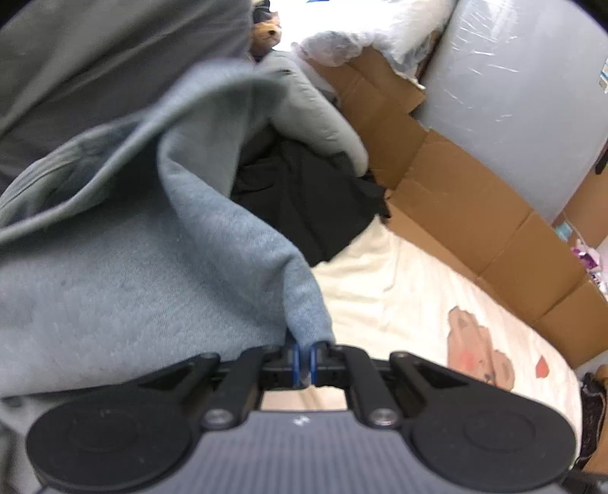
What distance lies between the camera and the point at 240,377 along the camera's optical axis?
0.077 metres

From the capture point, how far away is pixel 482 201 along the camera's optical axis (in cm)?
52.6

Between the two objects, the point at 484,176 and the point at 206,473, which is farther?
the point at 484,176

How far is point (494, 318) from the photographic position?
504 millimetres

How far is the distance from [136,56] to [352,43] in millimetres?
426

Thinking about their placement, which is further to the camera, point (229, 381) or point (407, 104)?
point (407, 104)

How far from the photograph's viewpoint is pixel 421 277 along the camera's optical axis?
500mm

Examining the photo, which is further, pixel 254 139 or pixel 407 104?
pixel 407 104

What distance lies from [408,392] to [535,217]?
0.631 meters

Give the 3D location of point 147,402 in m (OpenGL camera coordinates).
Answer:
(-0.040, -0.036, -0.058)

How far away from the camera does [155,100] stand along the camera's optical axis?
0.906 ft

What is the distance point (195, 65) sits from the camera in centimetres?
28.5

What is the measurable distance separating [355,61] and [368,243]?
1.424 feet

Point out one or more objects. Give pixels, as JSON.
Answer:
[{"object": "grey-blue sweatshirt", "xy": [152, 274]}]

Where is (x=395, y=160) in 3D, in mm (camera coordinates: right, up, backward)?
(227, 256, -622)

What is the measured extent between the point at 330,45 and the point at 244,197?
0.403 meters

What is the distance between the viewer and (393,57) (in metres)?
0.445

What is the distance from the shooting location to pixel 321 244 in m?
0.422
